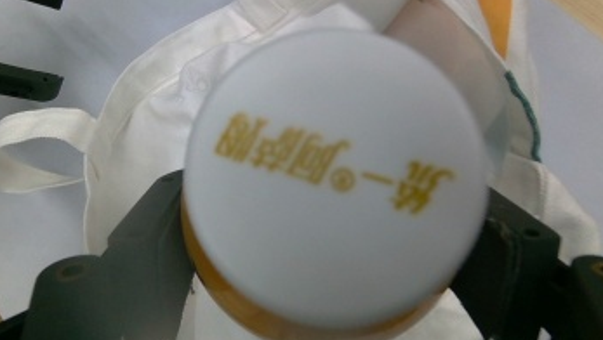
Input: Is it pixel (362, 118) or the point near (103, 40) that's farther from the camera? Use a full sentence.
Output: Of the pair pixel (362, 118) and the point near (103, 40), the one farther out is the point near (103, 40).
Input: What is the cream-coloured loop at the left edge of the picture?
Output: A fabric strap or handle
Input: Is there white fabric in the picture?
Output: Yes, there is.
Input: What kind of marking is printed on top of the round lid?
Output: Gold Chinese-style characters
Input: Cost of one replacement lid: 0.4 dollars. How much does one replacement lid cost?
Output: One replacement lid costs 0.4 dollars.
